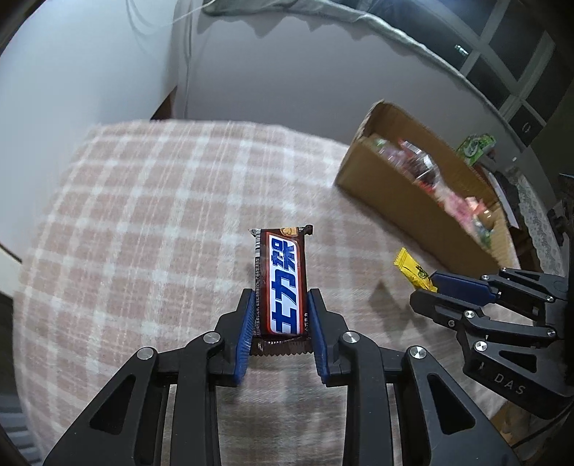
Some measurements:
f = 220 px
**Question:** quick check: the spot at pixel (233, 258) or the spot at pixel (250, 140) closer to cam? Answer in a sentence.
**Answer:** The spot at pixel (233, 258) is nearer.

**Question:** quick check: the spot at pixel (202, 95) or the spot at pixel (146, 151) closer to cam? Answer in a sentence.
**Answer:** The spot at pixel (146, 151) is nearer.

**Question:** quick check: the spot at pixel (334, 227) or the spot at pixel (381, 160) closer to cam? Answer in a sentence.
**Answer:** The spot at pixel (381, 160) is nearer.

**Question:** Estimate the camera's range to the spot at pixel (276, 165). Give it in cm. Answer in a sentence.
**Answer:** The depth is 22.2 cm.

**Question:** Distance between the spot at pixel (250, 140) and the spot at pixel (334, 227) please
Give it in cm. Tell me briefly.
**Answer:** Around 13.2 cm, point to point.

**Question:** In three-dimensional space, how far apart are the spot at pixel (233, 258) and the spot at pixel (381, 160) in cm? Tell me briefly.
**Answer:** approx 14.8 cm

